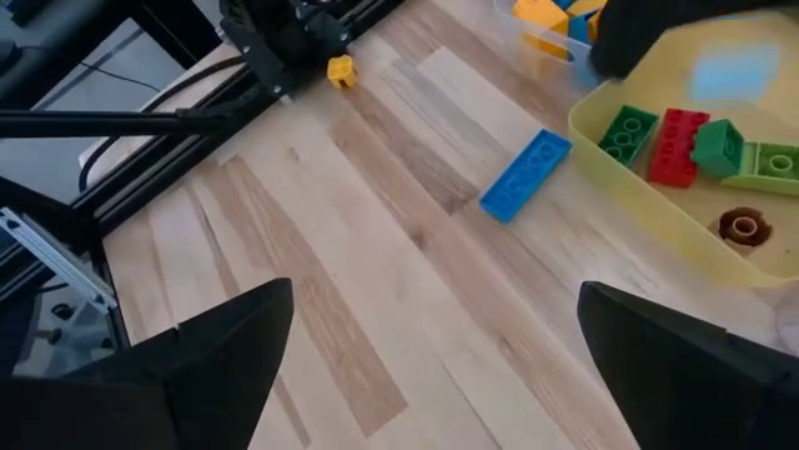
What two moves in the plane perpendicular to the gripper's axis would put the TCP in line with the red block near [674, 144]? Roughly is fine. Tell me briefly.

Translate 22 centimeters to the right and 0 centimeters up.

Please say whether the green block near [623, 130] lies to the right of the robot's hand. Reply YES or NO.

YES

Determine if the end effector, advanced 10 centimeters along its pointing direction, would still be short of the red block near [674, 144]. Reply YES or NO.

YES

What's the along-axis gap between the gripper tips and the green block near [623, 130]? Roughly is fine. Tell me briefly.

Something like 27 centimeters.

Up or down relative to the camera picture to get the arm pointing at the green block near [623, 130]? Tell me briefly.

It's up.

